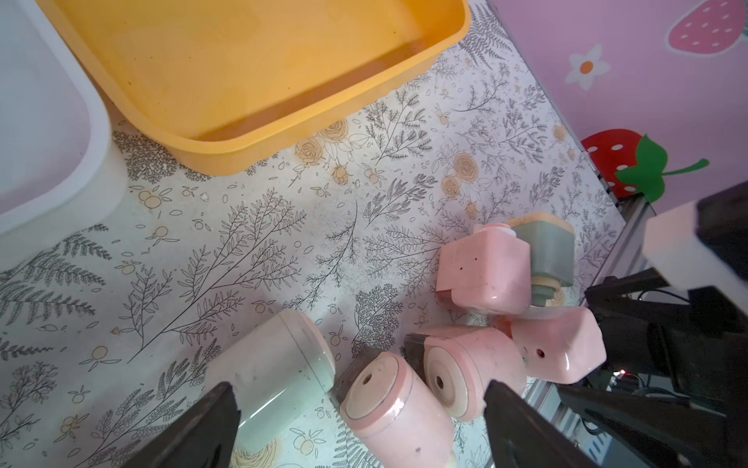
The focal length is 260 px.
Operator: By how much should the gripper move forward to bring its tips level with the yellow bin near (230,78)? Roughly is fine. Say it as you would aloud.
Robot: Twenty-two centimetres
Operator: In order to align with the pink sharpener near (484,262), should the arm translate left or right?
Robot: Right
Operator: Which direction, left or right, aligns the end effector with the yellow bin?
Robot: Left
